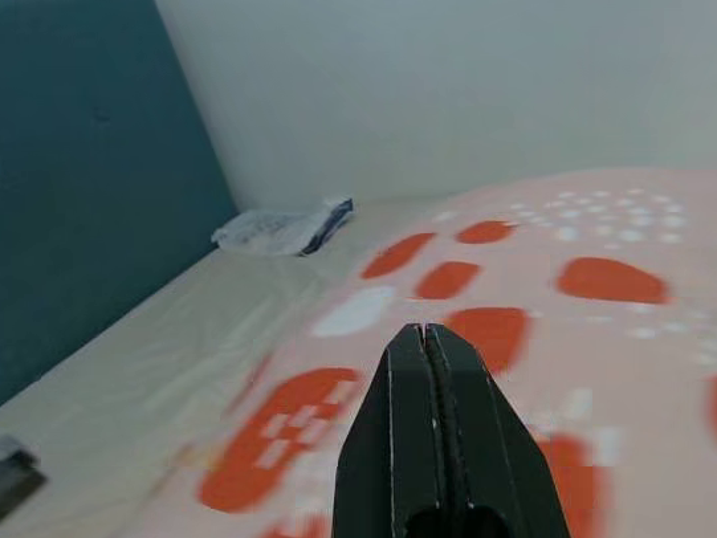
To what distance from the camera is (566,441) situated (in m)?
0.172

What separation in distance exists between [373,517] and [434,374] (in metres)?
0.025

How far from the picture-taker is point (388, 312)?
0.897 feet

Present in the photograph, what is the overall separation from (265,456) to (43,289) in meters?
0.846

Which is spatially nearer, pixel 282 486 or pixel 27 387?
pixel 282 486

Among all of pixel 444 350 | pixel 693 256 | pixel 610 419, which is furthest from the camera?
pixel 693 256

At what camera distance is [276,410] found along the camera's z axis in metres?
0.246

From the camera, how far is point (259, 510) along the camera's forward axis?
19.8 centimetres

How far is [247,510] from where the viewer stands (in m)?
0.201

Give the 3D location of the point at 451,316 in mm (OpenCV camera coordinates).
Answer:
(43, 22, 245)

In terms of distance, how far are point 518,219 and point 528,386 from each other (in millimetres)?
161

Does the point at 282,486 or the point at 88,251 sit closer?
the point at 282,486

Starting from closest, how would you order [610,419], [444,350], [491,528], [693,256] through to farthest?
1. [491,528]
2. [444,350]
3. [610,419]
4. [693,256]

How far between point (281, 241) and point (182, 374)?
1.291 feet

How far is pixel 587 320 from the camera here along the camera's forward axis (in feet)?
0.716

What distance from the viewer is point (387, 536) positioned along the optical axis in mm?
62

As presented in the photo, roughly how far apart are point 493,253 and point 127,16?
1.027m

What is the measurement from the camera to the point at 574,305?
230 mm

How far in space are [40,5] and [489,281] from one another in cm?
97.1

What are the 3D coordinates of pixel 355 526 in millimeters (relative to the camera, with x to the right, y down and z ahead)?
(0, 31, 65)

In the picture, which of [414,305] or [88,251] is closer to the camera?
[414,305]

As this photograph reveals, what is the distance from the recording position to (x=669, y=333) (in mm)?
206

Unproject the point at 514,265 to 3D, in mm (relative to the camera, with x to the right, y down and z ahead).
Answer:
(82, -2, 279)
